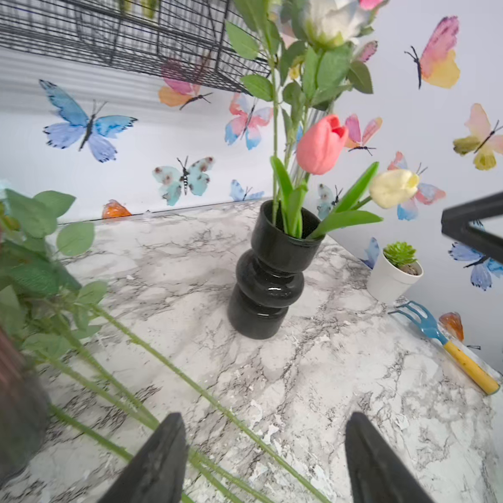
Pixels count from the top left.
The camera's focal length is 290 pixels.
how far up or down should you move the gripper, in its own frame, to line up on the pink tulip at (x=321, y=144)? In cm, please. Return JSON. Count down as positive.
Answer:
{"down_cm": -6.3}
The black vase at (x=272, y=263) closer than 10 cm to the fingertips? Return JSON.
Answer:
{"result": false}
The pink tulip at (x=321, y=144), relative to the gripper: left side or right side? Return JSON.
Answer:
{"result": "right"}
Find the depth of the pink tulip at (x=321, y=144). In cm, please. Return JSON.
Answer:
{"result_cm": 21.8}
